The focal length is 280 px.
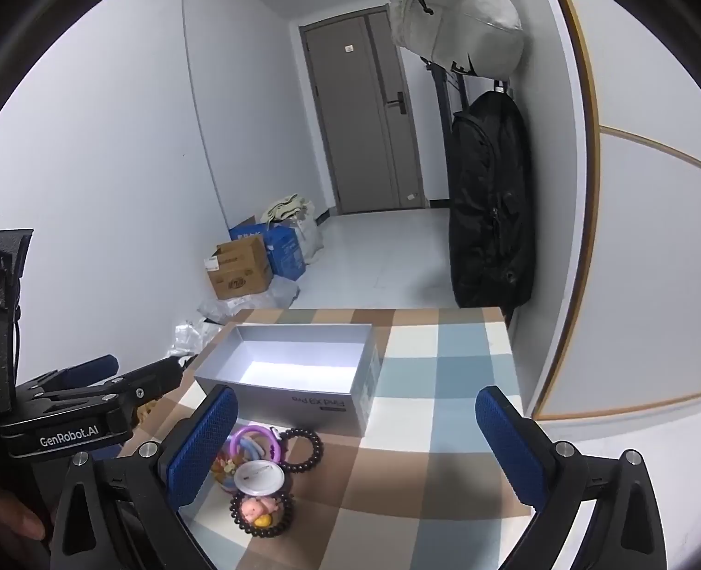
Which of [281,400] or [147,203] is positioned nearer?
[281,400]

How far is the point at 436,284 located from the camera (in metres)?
1.286

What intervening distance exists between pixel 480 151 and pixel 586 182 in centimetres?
18.8

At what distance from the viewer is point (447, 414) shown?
9.36 inches

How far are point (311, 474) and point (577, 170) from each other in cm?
43.9

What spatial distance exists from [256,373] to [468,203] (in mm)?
429

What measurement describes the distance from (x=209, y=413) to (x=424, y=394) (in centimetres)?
23.4

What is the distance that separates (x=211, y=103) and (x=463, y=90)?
1.329 metres

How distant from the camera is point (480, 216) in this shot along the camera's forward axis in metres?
0.447

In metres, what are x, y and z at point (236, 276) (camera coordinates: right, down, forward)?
(-0.511, -0.042, 1.209)

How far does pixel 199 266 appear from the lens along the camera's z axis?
1.226 metres

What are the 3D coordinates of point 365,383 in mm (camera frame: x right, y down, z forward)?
(14, 90, 249)

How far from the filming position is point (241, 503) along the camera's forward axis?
0.565ft

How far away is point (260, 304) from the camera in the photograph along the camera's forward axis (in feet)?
3.873

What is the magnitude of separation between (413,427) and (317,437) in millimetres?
91

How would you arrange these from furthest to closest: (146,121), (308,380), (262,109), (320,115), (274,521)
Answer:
(320,115)
(262,109)
(146,121)
(308,380)
(274,521)

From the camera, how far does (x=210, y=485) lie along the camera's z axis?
7.87 inches

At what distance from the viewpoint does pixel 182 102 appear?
3.295ft

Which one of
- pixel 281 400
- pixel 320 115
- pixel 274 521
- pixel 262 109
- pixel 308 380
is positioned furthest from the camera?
pixel 320 115

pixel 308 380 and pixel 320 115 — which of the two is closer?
pixel 308 380

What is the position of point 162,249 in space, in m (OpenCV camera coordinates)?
(-0.805, -0.164, 1.022)

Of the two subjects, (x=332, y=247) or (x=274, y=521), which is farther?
(x=332, y=247)

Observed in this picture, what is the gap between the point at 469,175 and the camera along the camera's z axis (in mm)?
424
